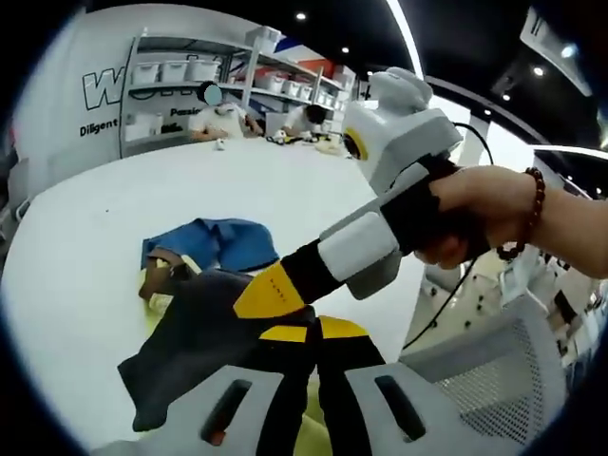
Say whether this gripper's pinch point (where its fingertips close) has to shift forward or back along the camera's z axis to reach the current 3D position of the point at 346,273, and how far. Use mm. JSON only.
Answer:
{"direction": "back", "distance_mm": 30}

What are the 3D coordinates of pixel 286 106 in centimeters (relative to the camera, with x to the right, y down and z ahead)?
(-44.2, -240.2, 347.6)

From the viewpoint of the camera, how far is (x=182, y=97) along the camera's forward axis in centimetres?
186.3

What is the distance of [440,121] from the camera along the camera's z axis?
0.291ft

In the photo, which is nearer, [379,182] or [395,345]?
[379,182]

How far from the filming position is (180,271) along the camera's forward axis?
7.24 inches

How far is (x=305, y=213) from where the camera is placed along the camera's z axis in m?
0.45

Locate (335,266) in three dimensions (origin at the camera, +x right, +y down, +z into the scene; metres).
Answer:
(0.013, 0.019, 0.095)

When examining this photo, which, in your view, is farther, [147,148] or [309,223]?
[147,148]

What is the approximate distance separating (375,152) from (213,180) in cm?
52.2

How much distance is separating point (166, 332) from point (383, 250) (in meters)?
0.18

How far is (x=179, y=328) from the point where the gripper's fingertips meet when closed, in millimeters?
108

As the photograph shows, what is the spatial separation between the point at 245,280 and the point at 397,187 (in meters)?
0.12

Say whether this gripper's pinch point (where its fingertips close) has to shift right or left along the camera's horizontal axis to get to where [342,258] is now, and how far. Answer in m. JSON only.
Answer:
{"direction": "right", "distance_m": 0.019}

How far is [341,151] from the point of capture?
133.4 cm

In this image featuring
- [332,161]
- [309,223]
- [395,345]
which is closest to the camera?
[395,345]

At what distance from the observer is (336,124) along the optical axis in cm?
426.7

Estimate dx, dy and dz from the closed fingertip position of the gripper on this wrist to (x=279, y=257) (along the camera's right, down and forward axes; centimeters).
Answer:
(-4.2, -0.5, 18.0)

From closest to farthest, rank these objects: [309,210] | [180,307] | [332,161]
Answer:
[180,307], [309,210], [332,161]

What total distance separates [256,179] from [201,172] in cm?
18.7

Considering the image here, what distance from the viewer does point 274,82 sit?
7.735 ft

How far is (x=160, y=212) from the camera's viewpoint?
0.34m

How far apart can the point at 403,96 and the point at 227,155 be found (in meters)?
0.84

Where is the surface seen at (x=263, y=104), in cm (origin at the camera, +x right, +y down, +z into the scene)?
(-79.8, -217.5, 303.2)

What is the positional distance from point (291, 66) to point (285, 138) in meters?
2.36

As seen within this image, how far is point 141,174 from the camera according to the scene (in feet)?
1.59

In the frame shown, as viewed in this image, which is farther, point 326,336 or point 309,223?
point 309,223
